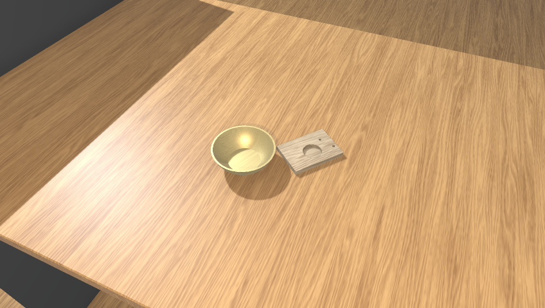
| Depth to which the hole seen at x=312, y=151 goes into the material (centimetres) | 0.6 |
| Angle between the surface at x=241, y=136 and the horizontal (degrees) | 55 |
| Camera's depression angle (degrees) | 47 |
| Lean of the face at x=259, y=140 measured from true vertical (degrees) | 35 |
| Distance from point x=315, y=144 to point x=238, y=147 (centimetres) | 13.8 |
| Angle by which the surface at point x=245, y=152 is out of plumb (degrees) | 90 |
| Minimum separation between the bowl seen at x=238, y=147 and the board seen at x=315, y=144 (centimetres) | 2.0 |
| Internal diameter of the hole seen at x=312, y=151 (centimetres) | 3.4 |
